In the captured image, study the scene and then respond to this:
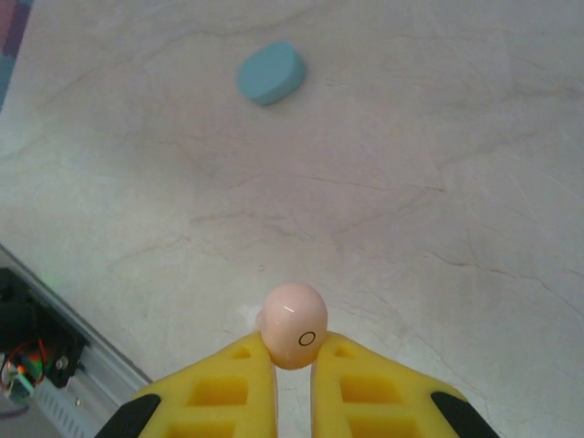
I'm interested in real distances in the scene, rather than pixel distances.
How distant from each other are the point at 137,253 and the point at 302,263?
19.7 centimetres

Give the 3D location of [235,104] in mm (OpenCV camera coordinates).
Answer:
(-50, -112, 345)

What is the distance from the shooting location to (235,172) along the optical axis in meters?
0.339

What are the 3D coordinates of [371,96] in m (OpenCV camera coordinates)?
(0.067, -0.099, 0.285)

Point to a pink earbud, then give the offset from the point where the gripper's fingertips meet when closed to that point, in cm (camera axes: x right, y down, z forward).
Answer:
(294, 337), offset (0.0, -1.0, -1.6)

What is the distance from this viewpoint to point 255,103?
334 mm

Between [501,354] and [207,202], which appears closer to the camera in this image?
[501,354]

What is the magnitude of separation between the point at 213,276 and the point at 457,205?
0.220 m

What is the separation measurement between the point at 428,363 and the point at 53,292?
44.4 cm

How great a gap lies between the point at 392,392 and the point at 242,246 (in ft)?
0.883

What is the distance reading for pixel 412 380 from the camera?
0.067 meters

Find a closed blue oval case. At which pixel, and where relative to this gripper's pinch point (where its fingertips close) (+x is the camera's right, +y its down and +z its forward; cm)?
(271,72), offset (-1.5, -16.0, 20.8)

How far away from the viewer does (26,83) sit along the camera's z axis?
1.685ft

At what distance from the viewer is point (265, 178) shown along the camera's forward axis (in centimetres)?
32.4

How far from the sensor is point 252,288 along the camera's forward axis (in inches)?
12.68

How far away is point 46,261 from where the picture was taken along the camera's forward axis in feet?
1.514

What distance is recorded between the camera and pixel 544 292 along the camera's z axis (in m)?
0.226

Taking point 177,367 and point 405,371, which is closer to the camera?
point 405,371

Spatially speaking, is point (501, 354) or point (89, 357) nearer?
point (501, 354)
